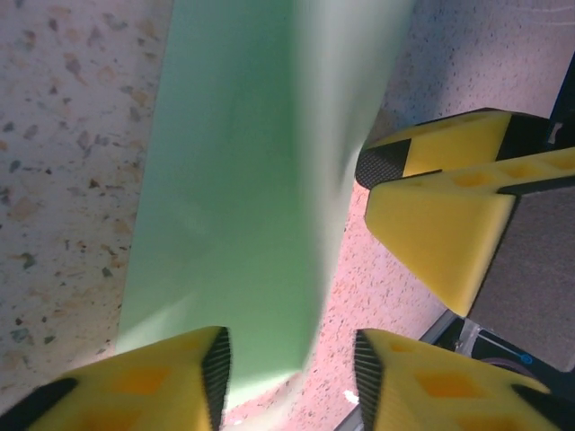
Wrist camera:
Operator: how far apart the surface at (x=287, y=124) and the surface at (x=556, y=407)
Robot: Around 9.5 centimetres.
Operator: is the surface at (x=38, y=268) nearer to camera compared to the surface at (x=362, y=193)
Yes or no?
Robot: yes
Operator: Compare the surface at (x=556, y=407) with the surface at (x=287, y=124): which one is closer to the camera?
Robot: The surface at (x=556, y=407) is the nearer one.
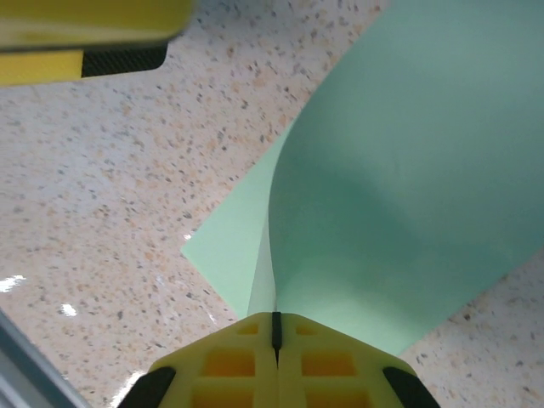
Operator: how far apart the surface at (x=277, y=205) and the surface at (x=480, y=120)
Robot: Around 8.2 centimetres.
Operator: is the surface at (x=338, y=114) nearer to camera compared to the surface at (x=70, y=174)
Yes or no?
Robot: yes
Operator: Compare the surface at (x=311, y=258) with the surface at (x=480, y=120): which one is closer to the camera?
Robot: The surface at (x=480, y=120) is the nearer one.
